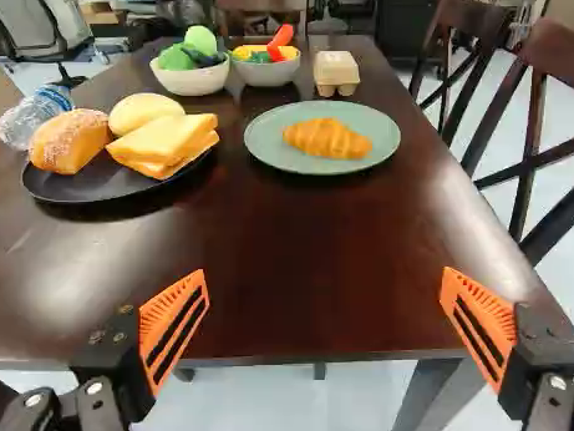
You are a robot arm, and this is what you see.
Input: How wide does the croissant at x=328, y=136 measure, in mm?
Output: About 60 millimeters across.
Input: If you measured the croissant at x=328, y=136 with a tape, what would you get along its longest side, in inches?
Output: About 5.2 inches.
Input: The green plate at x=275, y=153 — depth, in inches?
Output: It's 17.8 inches away.
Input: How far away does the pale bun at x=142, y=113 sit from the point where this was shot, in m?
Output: 0.462 meters from the camera.
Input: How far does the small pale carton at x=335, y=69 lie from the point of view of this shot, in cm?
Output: 61.7 centimeters or so.
